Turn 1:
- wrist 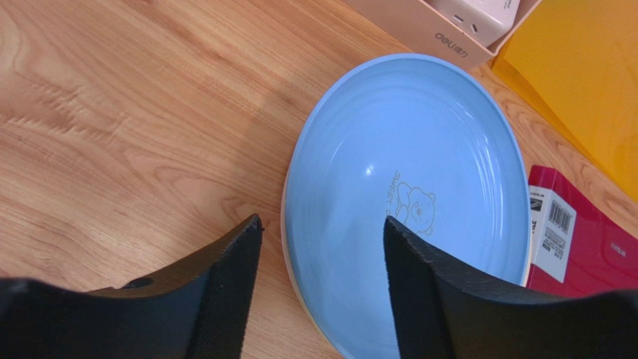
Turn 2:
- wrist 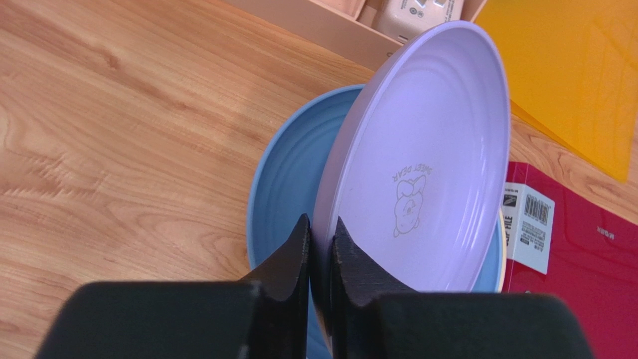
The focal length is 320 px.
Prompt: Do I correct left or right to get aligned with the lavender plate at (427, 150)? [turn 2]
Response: Looks like right.

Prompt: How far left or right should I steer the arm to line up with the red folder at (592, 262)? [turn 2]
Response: I'd say 10.3in right.

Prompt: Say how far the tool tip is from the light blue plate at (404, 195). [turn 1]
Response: About 3.7in.

